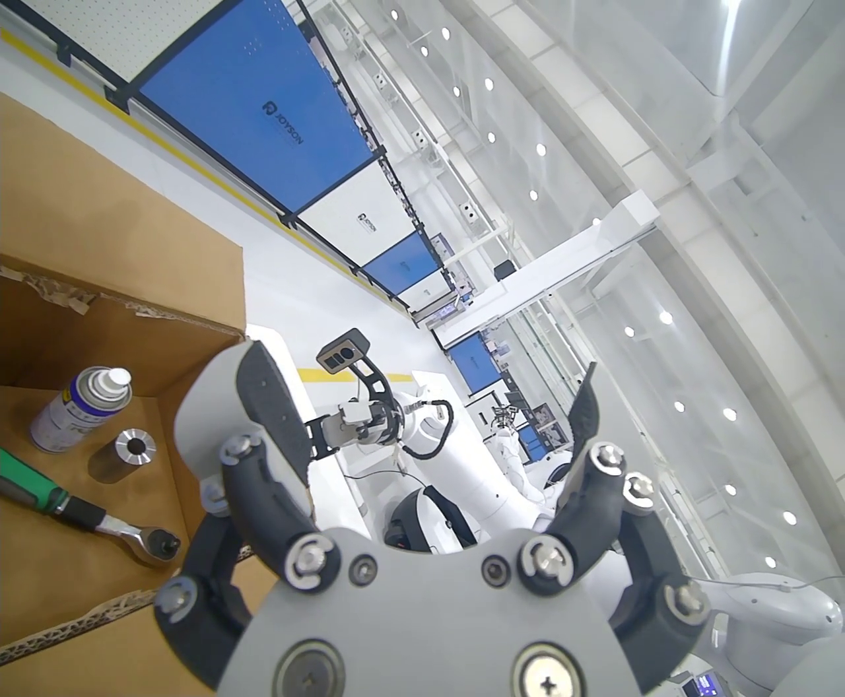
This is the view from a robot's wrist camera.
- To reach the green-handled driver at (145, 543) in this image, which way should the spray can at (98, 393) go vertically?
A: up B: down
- B
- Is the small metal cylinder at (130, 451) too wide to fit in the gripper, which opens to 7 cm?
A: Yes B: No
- B
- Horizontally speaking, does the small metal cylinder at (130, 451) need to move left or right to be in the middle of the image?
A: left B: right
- B
